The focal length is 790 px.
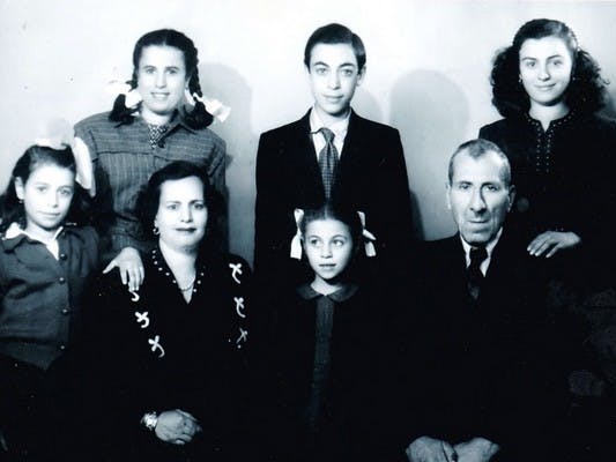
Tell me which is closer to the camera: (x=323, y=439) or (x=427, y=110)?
(x=323, y=439)

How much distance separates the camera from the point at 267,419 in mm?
1358

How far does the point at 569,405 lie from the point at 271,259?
1.92 ft

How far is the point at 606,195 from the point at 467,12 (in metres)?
0.46

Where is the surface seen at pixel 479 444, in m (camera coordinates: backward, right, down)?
(-1.28, 0.28, 0.35)

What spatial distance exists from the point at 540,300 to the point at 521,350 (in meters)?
0.09

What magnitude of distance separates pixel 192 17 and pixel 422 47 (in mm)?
473

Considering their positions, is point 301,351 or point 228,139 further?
point 228,139

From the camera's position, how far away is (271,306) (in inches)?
54.9

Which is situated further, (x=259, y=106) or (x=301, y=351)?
(x=259, y=106)

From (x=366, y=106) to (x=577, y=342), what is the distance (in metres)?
0.66

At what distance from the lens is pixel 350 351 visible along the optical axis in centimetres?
135

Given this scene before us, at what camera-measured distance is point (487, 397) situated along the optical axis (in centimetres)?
133

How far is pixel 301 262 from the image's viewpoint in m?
1.43

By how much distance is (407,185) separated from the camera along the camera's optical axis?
1.55 meters

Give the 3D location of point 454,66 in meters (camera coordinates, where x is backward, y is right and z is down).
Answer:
(-1.65, 0.31, -0.34)

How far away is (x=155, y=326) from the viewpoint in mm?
1337

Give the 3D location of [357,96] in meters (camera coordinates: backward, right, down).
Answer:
(-1.69, 0.11, -0.29)

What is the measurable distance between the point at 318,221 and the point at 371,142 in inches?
9.8

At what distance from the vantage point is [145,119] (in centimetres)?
151

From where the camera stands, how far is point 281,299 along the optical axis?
1.38 metres
